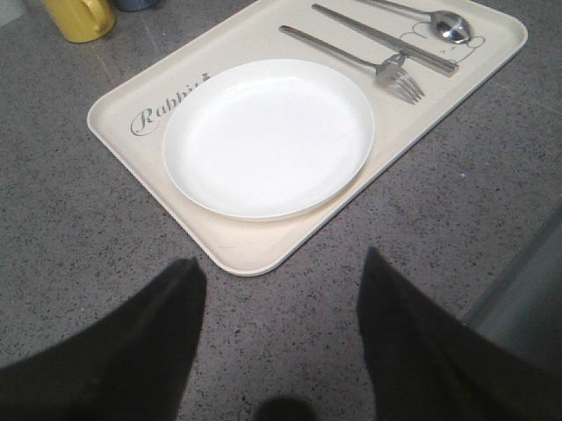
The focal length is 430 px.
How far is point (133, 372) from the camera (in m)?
0.077
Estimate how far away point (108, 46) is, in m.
0.514
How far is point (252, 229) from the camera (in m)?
0.337
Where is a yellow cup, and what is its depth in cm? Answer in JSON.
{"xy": [82, 21], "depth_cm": 50.1}
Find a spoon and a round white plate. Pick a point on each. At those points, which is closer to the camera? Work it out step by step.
Spoon: at (450, 25), depth ≈ 44.4 cm
Round white plate: at (272, 136), depth ≈ 38.8 cm
Comparison: 38.8 < 44.4
Closer: round white plate
